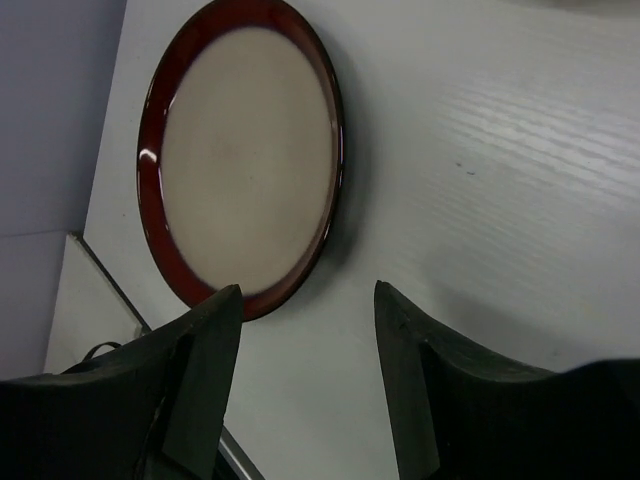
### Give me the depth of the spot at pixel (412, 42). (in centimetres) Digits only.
18.8

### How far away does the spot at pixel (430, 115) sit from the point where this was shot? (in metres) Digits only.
0.184

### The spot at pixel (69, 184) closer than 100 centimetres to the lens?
yes

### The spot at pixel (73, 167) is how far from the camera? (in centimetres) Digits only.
42.6

